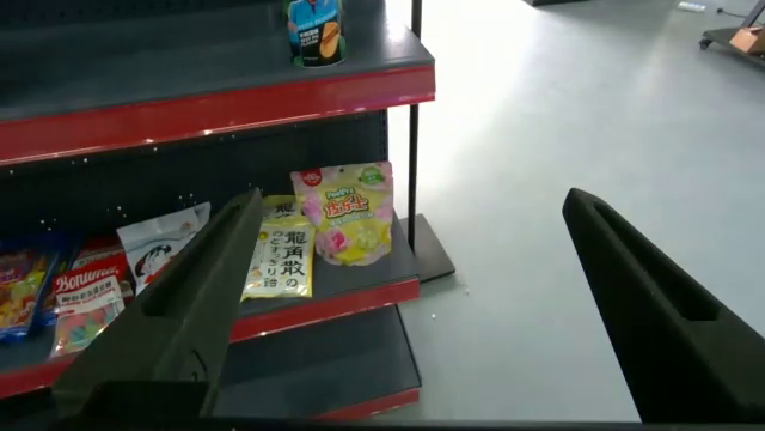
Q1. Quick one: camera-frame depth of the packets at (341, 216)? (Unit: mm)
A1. 701 mm

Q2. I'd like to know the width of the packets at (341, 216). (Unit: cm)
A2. 14.9 cm

